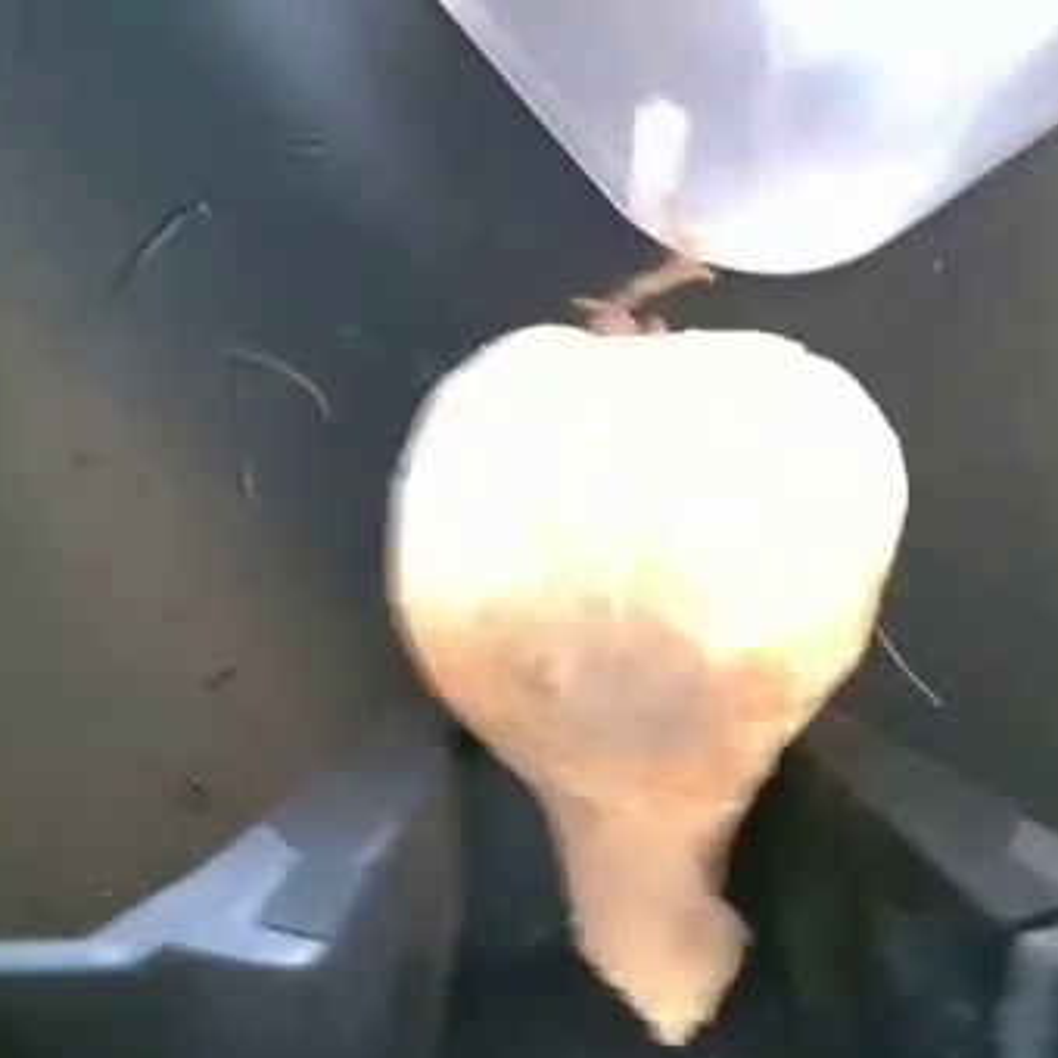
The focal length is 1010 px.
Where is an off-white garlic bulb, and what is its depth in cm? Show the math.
Pixel: (651, 493)
Endpoints: (391, 557), (804, 722)
Size in the image = √((804 - 391)² + (722 - 557)²) = 445 px
Real size ≈ 3.8 cm
Distance = focal length × real size / size in the image = 1010 × 3.8 / 445 = 8.6 cm
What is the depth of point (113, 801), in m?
0.102
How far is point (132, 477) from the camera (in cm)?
10.9
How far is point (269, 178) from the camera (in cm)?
12.0
